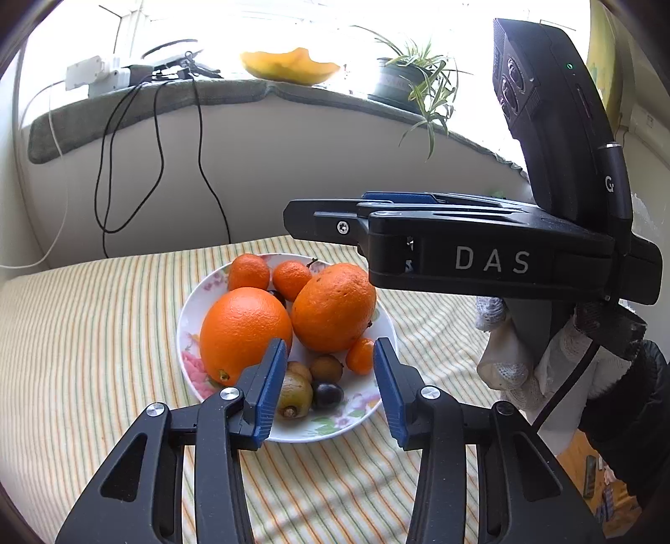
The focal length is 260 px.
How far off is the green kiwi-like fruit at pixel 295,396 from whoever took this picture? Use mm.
141mm

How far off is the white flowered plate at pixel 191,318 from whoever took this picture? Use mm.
179mm

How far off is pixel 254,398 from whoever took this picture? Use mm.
77mm

